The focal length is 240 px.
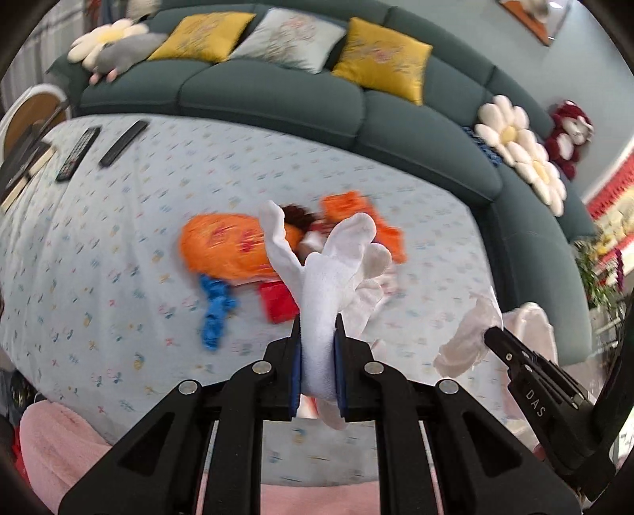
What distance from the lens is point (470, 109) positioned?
1015 mm

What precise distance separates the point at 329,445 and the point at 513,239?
95.4cm

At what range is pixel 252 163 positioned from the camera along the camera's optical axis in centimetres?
39.8

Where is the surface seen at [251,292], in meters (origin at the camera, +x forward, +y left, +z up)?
(0.282, 0.079, -0.042)

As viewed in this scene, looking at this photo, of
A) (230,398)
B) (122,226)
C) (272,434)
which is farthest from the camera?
(122,226)

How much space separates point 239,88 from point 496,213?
1149 millimetres

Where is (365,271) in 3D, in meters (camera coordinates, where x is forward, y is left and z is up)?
(0.147, -0.029, -0.009)

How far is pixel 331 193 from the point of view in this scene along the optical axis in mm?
406

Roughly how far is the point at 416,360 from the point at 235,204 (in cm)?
33.9

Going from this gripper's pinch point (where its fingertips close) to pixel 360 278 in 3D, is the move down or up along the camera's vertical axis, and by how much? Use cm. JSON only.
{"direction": "up", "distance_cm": 2.2}

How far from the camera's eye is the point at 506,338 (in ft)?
0.478

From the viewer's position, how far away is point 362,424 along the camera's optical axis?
0.760ft

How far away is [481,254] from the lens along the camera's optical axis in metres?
0.444

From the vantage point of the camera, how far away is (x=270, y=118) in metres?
0.739

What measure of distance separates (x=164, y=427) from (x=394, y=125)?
964 millimetres

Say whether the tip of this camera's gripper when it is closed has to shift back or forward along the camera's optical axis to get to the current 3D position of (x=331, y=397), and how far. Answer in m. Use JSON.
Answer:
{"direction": "back", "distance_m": 0.038}

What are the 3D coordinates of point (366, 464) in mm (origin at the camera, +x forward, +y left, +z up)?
(205, -57, -242)

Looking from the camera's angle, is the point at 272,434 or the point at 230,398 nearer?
the point at 230,398

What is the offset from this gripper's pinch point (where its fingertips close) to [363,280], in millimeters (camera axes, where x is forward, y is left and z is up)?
(15, -28, 21)

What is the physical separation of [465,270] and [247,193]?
0.411 meters

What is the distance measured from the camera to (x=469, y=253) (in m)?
0.431

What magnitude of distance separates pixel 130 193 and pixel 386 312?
1.432 feet

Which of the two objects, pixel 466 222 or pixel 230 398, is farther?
pixel 466 222

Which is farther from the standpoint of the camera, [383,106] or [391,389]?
[383,106]

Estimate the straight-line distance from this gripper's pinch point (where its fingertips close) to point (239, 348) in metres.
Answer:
0.157

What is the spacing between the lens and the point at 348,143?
812 millimetres

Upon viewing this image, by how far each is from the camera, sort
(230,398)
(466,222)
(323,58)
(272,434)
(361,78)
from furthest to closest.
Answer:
(361,78) > (323,58) > (466,222) > (272,434) > (230,398)
